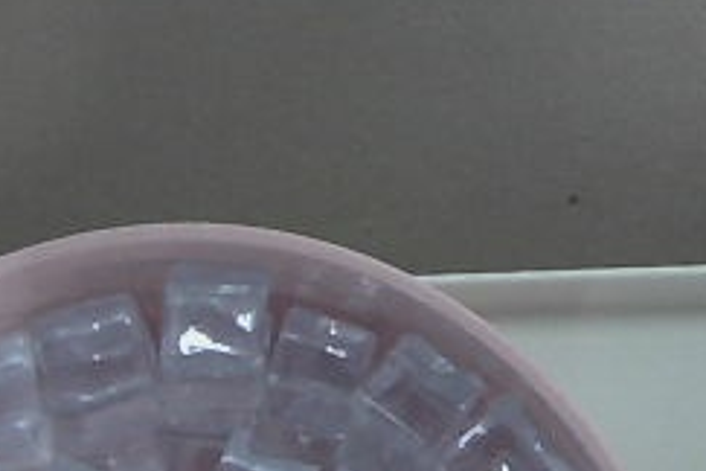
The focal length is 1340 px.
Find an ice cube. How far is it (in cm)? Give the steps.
Position in the image: (216, 321)
Edge pixels: (161, 348), (268, 348)
Apparent size = 268 - 161 = 107 px
Actual size ≈ 2.1 cm
Distance = focal length × actual size / apparent size = 1340 × 2.1 / 107 = 26.3 cm
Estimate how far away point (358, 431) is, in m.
0.272
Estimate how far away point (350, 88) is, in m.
0.369
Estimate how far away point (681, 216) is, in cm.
35.2
